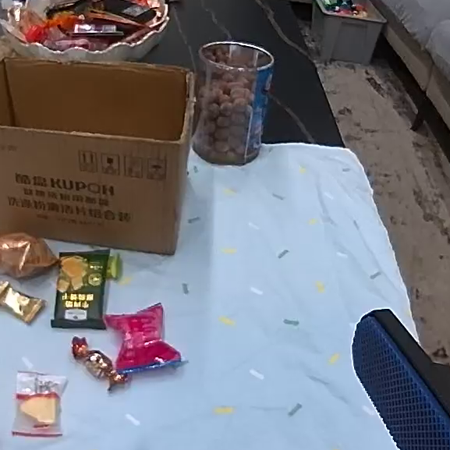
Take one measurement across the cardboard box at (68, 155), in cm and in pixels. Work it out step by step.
Physical span ~ 20.7 cm
Edge pixels: (60, 239), (77, 63)
Apparent span = sqrt((77 - 60)**2 + (239 - 63)**2) = 177 px
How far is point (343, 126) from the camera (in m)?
1.473
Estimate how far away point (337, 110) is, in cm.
155.6
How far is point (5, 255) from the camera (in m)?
0.468
